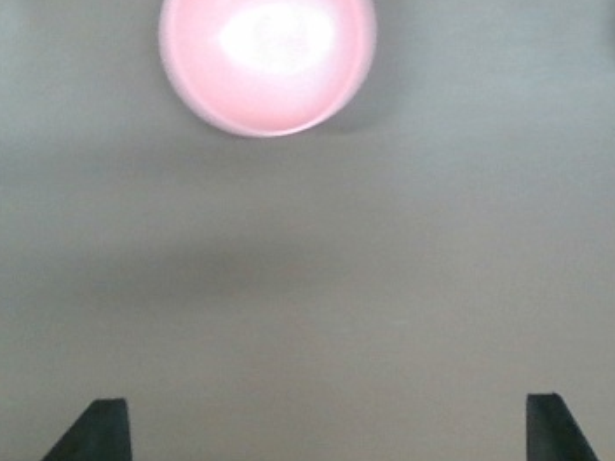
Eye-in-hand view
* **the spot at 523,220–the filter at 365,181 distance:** No filter visible
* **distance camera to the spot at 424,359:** 52.7 cm
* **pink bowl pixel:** 269,32
